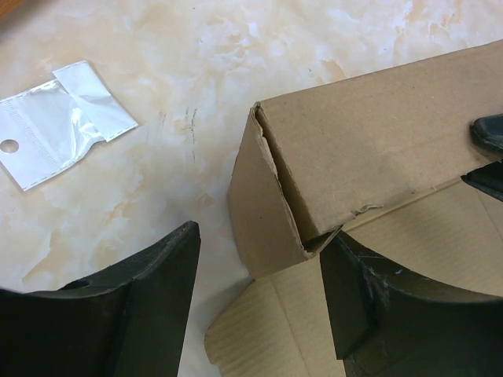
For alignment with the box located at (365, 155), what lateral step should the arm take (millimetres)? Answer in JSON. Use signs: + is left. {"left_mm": -36}
